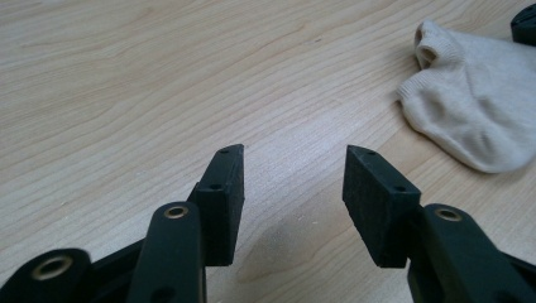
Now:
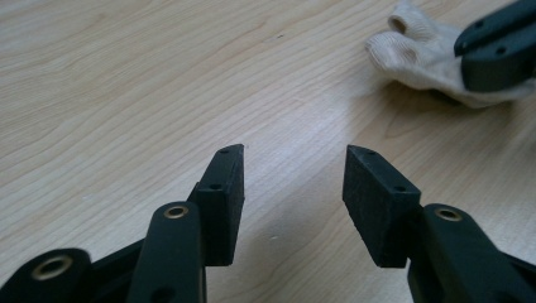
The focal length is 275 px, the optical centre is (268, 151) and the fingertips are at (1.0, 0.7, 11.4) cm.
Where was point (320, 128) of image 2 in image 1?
[357, 126]
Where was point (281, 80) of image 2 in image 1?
[320, 80]
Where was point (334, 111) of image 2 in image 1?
[369, 113]
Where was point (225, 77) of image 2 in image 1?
[267, 74]
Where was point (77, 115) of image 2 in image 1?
[129, 98]
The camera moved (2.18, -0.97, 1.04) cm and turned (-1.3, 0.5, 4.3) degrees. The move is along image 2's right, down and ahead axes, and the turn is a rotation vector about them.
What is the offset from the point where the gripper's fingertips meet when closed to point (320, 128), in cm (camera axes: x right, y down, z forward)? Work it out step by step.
Match in image 1: (357, 126)
Lens distortion: small
Without the rotation = (357, 126) rotated by (1.3, -0.5, -4.3) degrees = (352, 113)
Disparity in x = 352 − 320 = 32 px
Pixels from centre = 352 − 268 = 84 px
Depth = (focal length × move right − pixels from centre × move ahead) / disparity = (275 × 2.18 − 84 × 1.04) / 32 = (599.5 − 87.36) / 32 = 512.14 / 32 = 16.0 cm
Right of the camera = (x − centre x) × depth / focal length = (320 − 268) × 16.0 / 275 = 3.0 cm
Down from the camera = (y − centre y) × depth / focal length = (128 − 151) × 16.0 / 275 = -1.3 cm
Offset = (right, down, depth) − fingertips = (3.0, -1.3, 16.0) − (1.0, 0.7, 11.4) = (2.0, -2.0, 4.6) cm
If I closed now, would that point be between the fingertips? no
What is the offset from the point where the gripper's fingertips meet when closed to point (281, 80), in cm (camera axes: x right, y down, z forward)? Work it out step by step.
Match in image 1: (320, 80)
Lens distortion: small
Without the rotation = (320, 80) rotated by (1.3, -0.5, -4.3) degrees = (312, 70)
Disparity in x = 312 − 281 = 31 px
Pixels from centre = 312 − 268 = 44 px
Depth = (focal length × move right − pixels from centre × move ahead) / disparity = (275 × 2.18 − 44 × 1.04) / 31 = (599.5 − 45.76) / 31 = 553.74 / 31 = 17.9 cm
Right of the camera = (x − centre x) × depth / focal length = (281 − 268) × 17.9 / 275 = 0.8 cm
Down from the camera = (y − centre y) × depth / focal length = (80 − 151) × 17.9 / 275 = -4.6 cm
Offset = (right, down, depth) − fingertips = (0.8, -4.6, 17.9) − (1.0, 0.7, 11.4) = (-0.2, -5.3, 6.5) cm
If I closed now, would that point be between the fingertips? no
